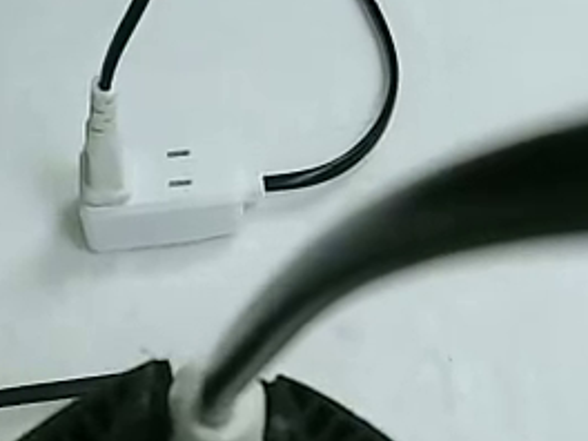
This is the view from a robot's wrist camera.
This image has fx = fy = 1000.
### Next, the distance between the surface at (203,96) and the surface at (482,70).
3.8 in

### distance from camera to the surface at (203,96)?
13.6 in

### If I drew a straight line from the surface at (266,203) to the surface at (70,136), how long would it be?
2.9 in

